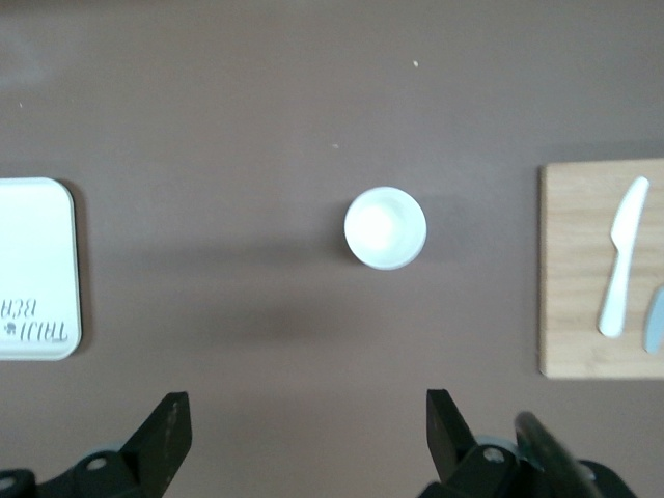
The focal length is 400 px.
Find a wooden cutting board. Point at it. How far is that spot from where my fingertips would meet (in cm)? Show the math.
Where the fingertips would meet: pixel (308, 396), depth ≈ 16.4 cm
Wooden cutting board: pixel (582, 194), depth ≈ 43.0 cm
Ahead = object depth - fingertip depth = 43.0 - 16.4 = 26.6 cm
Right of the fingertips ≈ 27.8 cm
Down from the fingertips ≈ -12.0 cm
Distance = √(ahead² + right² + down²) = √(26.6² + 27.8² + (-12.0)²) = 40.3 cm
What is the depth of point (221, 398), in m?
0.488
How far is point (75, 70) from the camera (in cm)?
47.1
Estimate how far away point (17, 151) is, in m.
0.484
